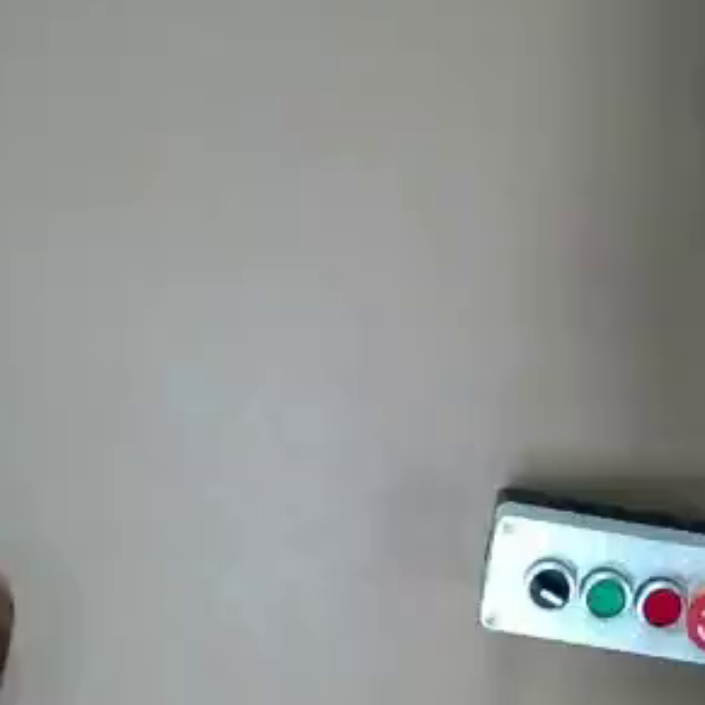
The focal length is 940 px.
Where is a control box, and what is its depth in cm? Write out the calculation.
Position in the image: (580, 575)
Endpoints: (620, 649), (642, 515)
Size in pixels = sqrt((642 - 620)**2 + (649 - 515)**2) = 136 px
Real size ~ 8.1 cm
Distance from the camera = focal length * real size / size in pixels = 940 * 8.1 / 136 = 56.0 cm
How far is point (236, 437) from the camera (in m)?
0.602
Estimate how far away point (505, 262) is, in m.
0.579
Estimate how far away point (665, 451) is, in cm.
60.4
